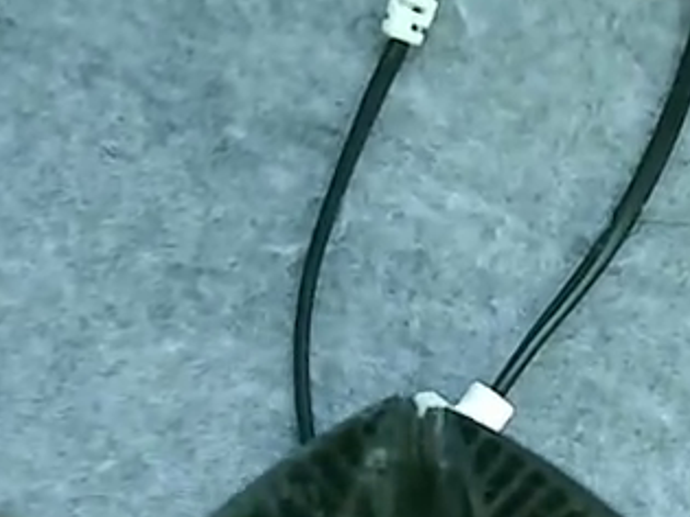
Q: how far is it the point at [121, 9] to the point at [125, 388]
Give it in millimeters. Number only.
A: 83
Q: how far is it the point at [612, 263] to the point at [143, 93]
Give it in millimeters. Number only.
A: 110
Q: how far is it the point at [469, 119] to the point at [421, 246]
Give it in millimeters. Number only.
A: 30
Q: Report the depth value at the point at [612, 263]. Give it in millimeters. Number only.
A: 213
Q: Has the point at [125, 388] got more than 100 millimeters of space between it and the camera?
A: Yes.
